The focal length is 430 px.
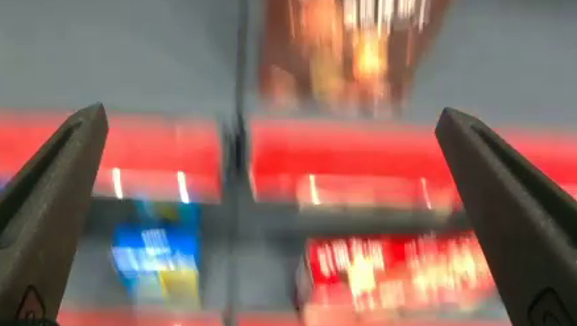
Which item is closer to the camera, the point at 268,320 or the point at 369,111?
the point at 369,111

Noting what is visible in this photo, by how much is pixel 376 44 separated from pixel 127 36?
0.574 feet

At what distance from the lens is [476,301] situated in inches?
25.05

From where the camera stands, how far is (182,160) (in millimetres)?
266

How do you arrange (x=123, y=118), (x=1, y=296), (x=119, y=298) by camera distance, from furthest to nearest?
1. (x=119, y=298)
2. (x=123, y=118)
3. (x=1, y=296)

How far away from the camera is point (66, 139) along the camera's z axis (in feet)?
0.326

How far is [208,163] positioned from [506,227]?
19.7 cm

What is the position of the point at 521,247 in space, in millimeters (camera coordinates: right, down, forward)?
(47, 17, 94)

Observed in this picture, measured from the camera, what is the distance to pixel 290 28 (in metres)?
0.226

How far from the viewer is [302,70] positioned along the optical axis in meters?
0.252

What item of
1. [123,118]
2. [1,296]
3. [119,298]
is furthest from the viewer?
[119,298]

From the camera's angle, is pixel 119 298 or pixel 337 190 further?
pixel 119 298

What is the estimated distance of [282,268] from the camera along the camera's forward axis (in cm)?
64.0

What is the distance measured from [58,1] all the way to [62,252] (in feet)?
0.945

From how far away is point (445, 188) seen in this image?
291mm

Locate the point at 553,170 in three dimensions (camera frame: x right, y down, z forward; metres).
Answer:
(0.170, 0.004, 0.295)

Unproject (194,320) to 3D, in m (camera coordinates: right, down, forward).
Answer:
(-0.128, 0.213, 0.588)

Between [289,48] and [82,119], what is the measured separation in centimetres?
15.1

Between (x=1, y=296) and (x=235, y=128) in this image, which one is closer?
(x=1, y=296)

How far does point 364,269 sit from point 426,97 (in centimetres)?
30.5

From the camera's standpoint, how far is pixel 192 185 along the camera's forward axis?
10.85 inches

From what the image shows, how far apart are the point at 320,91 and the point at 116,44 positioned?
0.483 ft

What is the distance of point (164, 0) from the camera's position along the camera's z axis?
0.321 m
